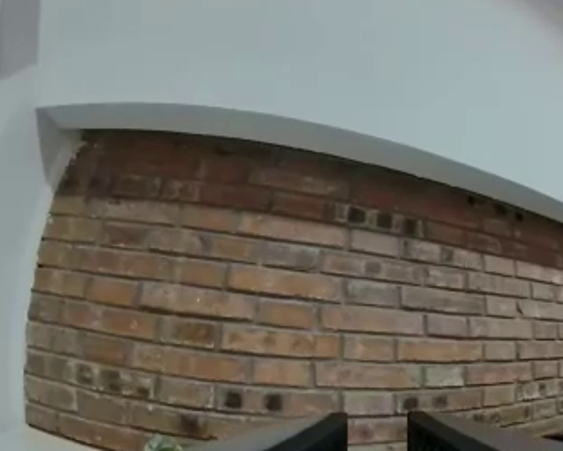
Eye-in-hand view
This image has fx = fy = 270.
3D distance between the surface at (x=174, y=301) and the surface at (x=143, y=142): 390 mm
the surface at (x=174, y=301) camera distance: 548 mm
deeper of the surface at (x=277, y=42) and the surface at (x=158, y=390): The surface at (x=277, y=42)
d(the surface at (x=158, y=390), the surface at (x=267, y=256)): 343 mm
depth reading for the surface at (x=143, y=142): 682 mm
